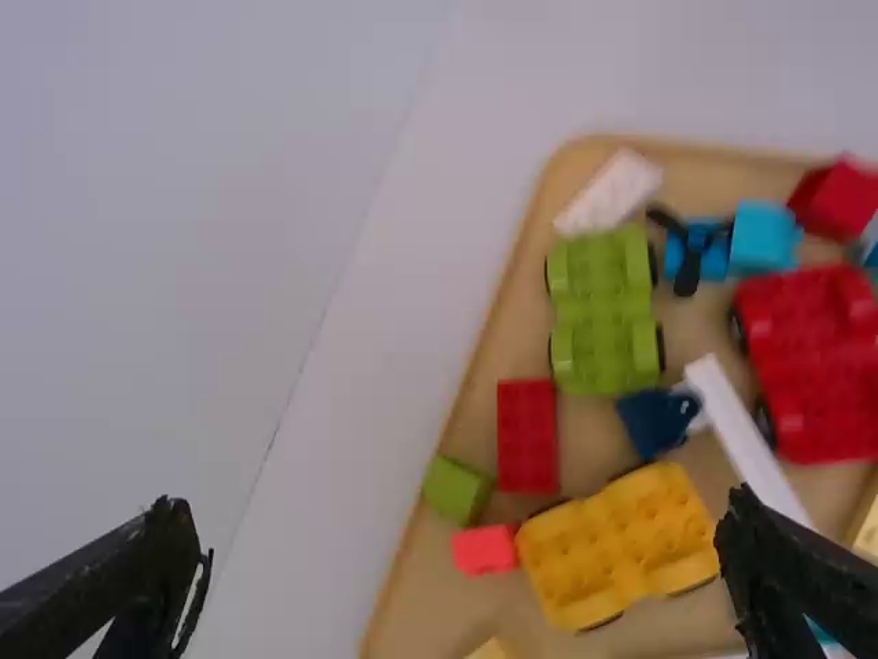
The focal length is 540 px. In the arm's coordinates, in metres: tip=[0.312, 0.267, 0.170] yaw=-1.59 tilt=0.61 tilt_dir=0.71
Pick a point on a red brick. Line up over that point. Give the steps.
Red brick: at (527, 435)
Where the gripper would land: (613, 399)
Error right in the picture ≈ -0.038 m
Error up in the picture ≈ -0.017 m
Picture right, in the arm's axes = (cos(yaw), sin(yaw)) = (cos(-1.59), sin(-1.59)) = (-0.019, -1.000)
Picture up, in the arm's axes = (-sin(yaw), cos(yaw)) = (1.000, -0.019)
Move = error right * picture right + error up * picture up = -0.038 * (-0.019, -1.000) + (-0.017) * (1.000, -0.019) = (-0.016, 0.038) m
New position = tip + move = (0.312, 0.267) + (-0.016, 0.038) = (0.296, 0.305) m
Distance to move = sqrt((-0.016)^2 + 0.038^2) = 0.041 m
Lined up before moving (within 0.02 m)? 0.041 >= 0.02, so no
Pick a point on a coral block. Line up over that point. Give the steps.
Coral block: at (486, 549)
Where the gripper would land: (613, 399)
Error right in the picture ≈ -0.048 m
Error up in the picture ≈ -0.063 m
Picture right, in the arm's axes = (cos(yaw), sin(yaw)) = (cos(-1.59), sin(-1.59)) = (-0.019, -1.000)
Picture up, in the arm's axes = (-sin(yaw), cos(yaw)) = (1.000, -0.019)
Move = error right * picture right + error up * picture up = -0.048 * (-0.019, -1.000) + (-0.063) * (1.000, -0.019) = (-0.062, 0.049) m
New position = tip + move = (0.312, 0.267) + (-0.062, 0.049) = (0.250, 0.316) m
Distance to move = sqrt((-0.062)^2 + 0.049^2) = 0.079 m
Lined up before moving (within 0.02 m)? 0.079 >= 0.02, so no
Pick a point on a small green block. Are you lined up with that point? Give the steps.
Small green block: at (456, 489)
Where the gripper would land: (613, 399)
Error right in the picture ≈ -0.070 m
Error up in the picture ≈ -0.043 m
Picture right, in the arm's axes = (cos(yaw), sin(yaw)) = (cos(-1.59), sin(-1.59)) = (-0.019, -1.000)
Picture up, in the arm's axes = (-sin(yaw), cos(yaw)) = (1.000, -0.019)
Move = error right * picture right + error up * picture up = -0.070 * (-0.019, -1.000) + (-0.043) * (1.000, -0.019) = (-0.042, 0.071) m
New position = tip + move = (0.312, 0.267) + (-0.042, 0.071) = (0.270, 0.338) m
Distance to move = sqrt((-0.042)^2 + 0.071^2) = 0.082 m
Lined up (within 0.02 m)? 0.082 >= 0.02, so no
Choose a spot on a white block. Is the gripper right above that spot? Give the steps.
White block: at (611, 192)
Where the gripper would land: (613, 399)
Error right in the picture ≈ -0.001 m
Error up in the picture ≈ 0.101 m
Picture right, in the arm's axes = (cos(yaw), sin(yaw)) = (cos(-1.59), sin(-1.59)) = (-0.019, -1.000)
Picture up, in the arm's axes = (-sin(yaw), cos(yaw)) = (1.000, -0.019)
Move = error right * picture right + error up * picture up = -0.001 * (-0.019, -1.000) + 0.101 * (1.000, -0.019) = (0.101, -0.001) m
New position = tip + move = (0.312, 0.267) + (0.101, -0.001) = (0.413, 0.266) m
Distance to move = sqrt(0.101^2 + (-0.001)^2) = 0.101 m
Lined up (within 0.02 m)? 0.101 >= 0.02, so no
